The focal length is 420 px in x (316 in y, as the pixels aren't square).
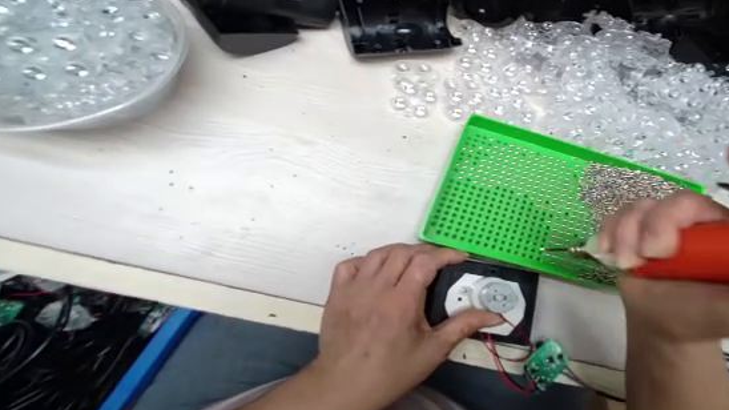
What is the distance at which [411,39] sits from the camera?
0.399m

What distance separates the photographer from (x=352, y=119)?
0.384 metres

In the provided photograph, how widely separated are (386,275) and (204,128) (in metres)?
0.215

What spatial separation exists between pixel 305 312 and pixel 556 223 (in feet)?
0.721

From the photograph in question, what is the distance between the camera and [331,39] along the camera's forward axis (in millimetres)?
393

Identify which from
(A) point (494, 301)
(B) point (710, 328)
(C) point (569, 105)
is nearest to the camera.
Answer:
(B) point (710, 328)

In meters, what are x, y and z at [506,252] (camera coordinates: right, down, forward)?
(0.120, 0.053, 0.366)

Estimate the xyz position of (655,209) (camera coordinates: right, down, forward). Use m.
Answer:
(0.145, 0.006, 0.197)

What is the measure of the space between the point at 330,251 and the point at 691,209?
260mm

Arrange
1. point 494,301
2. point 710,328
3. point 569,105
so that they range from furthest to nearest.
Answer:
1. point 569,105
2. point 494,301
3. point 710,328

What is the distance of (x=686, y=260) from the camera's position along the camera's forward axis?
184 millimetres

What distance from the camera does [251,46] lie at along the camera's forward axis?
1.195ft

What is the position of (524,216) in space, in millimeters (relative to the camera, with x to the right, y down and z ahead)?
(140, 15, 370)

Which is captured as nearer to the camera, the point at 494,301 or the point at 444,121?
the point at 494,301

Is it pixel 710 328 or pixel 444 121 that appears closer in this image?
pixel 710 328

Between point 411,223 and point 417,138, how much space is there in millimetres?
100

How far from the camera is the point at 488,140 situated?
0.375 m

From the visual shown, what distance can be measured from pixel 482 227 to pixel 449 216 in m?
0.031

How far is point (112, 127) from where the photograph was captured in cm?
37.1

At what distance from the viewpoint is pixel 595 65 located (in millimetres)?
344

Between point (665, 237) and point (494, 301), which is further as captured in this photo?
point (494, 301)

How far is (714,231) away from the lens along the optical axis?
0.175 metres

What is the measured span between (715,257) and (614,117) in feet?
0.800
